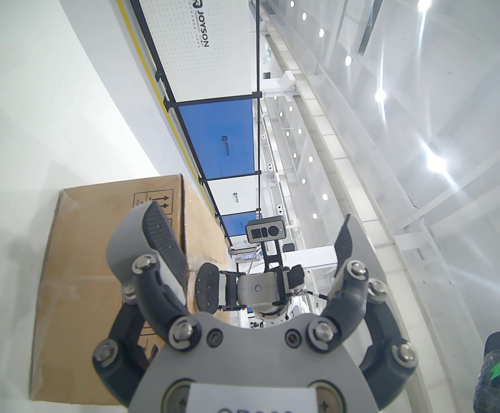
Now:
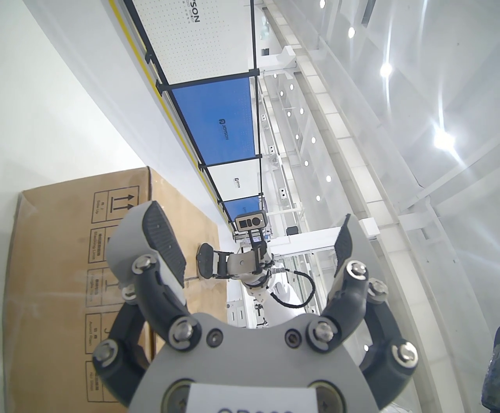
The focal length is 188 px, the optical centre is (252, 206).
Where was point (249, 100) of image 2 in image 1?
[251, 119]
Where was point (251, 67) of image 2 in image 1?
[254, 90]
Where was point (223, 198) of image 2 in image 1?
[221, 212]
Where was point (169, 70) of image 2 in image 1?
[177, 89]
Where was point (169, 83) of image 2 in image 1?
[176, 100]
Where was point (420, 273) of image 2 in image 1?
[417, 294]
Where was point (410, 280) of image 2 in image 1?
[407, 300]
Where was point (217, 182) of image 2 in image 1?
[216, 196]
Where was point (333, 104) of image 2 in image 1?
[329, 126]
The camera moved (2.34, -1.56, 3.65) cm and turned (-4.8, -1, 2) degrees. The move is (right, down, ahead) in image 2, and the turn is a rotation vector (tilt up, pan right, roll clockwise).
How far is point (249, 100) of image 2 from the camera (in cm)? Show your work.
In image 1: (251, 119)
Lens distortion: small
With the camera's turn undone = (251, 119) rotated by (4.8, 1, -2) degrees = (251, 99)
Shift in x = 251 - 249 = 2 px, too small to triangulate
Depth by eye: about 246.2 cm
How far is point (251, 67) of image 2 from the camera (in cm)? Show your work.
In image 1: (254, 90)
Lens distortion: small
With the camera's turn undone = (254, 90) rotated by (4.8, 1, -2) degrees = (253, 67)
Shift in x = 253 - 251 = 2 px, too small to triangulate
Depth by eye: about 209.0 cm
